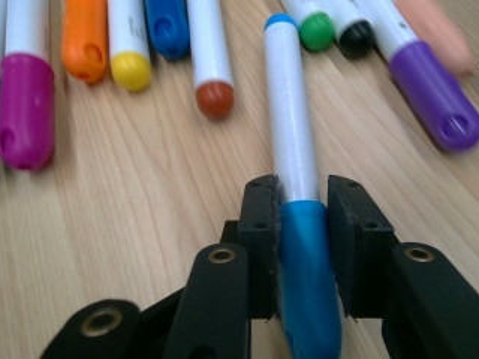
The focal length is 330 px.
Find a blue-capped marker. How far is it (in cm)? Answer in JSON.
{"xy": [166, 18], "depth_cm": 13.6}
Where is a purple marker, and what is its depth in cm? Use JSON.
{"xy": [443, 108], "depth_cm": 11.7}
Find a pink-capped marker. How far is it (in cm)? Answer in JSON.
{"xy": [24, 127], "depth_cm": 11.3}
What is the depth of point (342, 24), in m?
0.137
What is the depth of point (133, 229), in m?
0.113
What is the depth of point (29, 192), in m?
0.118
